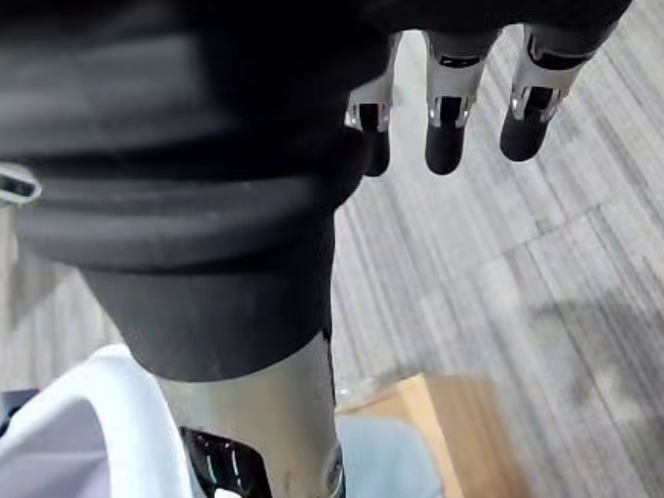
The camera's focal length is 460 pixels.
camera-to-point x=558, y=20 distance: 2.8 inches
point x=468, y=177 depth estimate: 26.9 inches
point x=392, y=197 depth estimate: 29.9 inches
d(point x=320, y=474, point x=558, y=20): 3.3 inches
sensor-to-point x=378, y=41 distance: 2.5 inches
